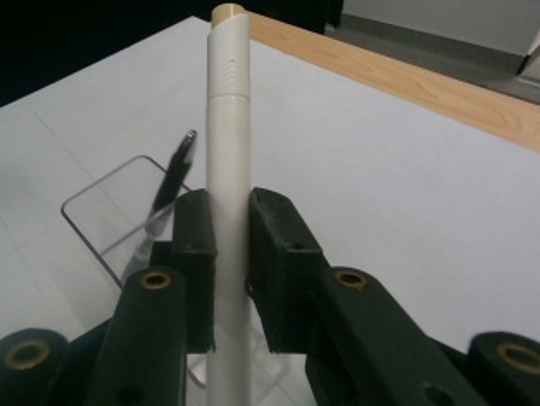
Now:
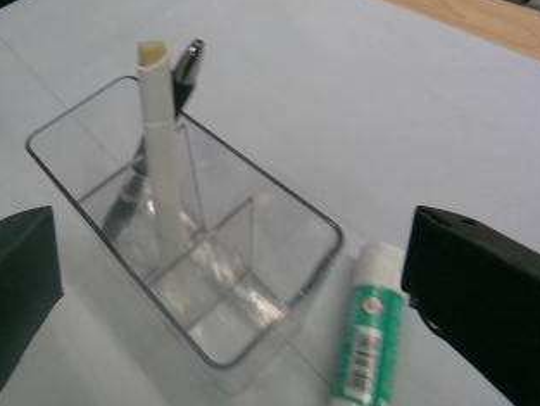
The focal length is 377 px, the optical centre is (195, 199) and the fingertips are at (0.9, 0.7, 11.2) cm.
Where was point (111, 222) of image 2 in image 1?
[126, 274]
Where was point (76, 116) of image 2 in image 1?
[102, 186]
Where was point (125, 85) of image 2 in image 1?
[141, 163]
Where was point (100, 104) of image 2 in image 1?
[120, 177]
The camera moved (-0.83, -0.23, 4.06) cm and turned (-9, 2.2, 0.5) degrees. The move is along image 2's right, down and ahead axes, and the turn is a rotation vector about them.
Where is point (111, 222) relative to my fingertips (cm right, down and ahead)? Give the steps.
In image 1: (126, 274)
Lens distortion: small
With the camera's turn undone = (126, 274) rotated by (9, -2.2, -0.5) degrees = (113, 215)
Parallax in y = 215 - 222 = -7 px, too small to triangulate
Estimated depth ≈ 16.2 cm
Right of the camera = (x - centre x) × depth / focal length = (111 - 195) × 16.2 / 377 = -3.6 cm
Down from the camera = (y - centre y) × depth / focal length = (222 - 199) × 16.2 / 377 = 1.0 cm
From the fingertips = (right, down, depth) - fingertips = (-3.6, 1.0, 16.2) - (0.9, 0.7, 11.2) = (-4.5, 0.3, 5.0) cm
Would the fingertips close on that exact spot? no
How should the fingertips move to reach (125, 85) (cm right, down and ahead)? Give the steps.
In image 1: (141, 163)
Lens distortion: small
With the camera's turn undone = (141, 163) rotated by (9, -2.2, -0.5) degrees = (124, 102)
Parallax in y = 102 - 85 = 17 px
Pixels from centre = 102 - 199 = -97 px
Depth = (focal length × move down - pixels from centre × move ahead) / parallax = (377 × (-0.23) - (-97) × 4.06) / 17 = (-86.71 - (-393.82)) / 17 = 307.11 / 17 = 18.1 cm
Right of the camera = (x - centre x) × depth / focal length = (125 - 195) × 18.1 / 377 = -3.4 cm
Down from the camera = (y - centre y) × depth / focal length = (85 - 199) × 18.1 / 377 = -5.5 cm
From the fingertips = (right, down, depth) - fingertips = (-3.4, -5.5, 18.1) - (0.9, 0.7, 11.2) = (-4.3, -6.2, 6.9) cm
Would the fingertips close on that exact spot? no
